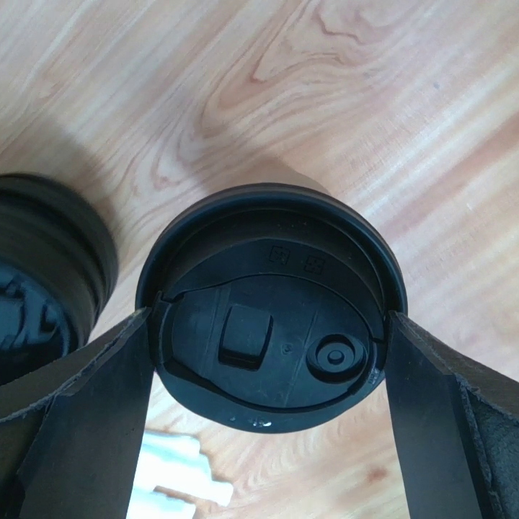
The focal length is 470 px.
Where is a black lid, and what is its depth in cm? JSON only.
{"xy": [272, 287], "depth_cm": 13.5}
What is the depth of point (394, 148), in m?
0.244
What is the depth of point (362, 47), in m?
0.223
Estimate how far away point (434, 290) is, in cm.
27.9
